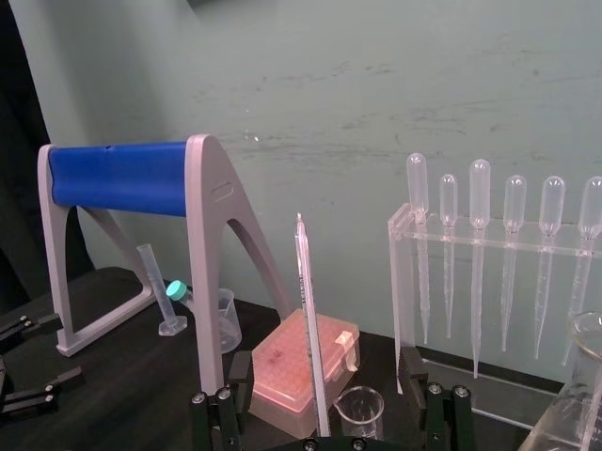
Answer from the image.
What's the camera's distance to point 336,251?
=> ~77.8 centimeters
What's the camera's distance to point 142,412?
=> ~40.3 centimeters
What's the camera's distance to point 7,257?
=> ~83.1 centimeters
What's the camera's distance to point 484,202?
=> ~28.0 centimeters
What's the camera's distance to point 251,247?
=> ~39.7 centimeters
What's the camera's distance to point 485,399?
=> ~34.4 centimeters
